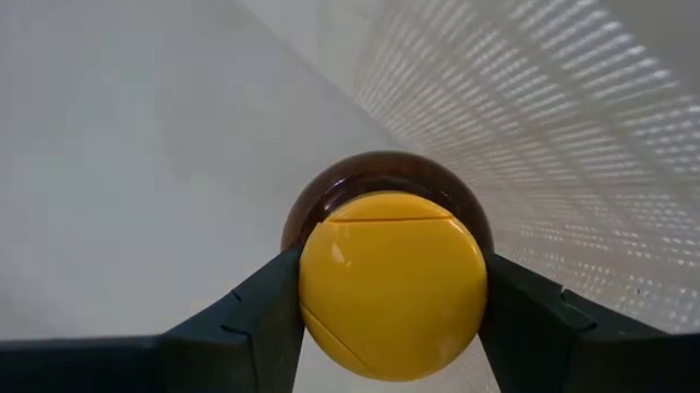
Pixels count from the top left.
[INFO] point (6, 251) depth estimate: 234 millimeters
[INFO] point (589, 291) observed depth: 266 millimeters
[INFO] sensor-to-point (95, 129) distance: 241 millimeters
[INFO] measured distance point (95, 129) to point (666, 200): 417 millimeters
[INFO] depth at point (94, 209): 241 millimeters
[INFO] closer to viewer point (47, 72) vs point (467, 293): point (467, 293)
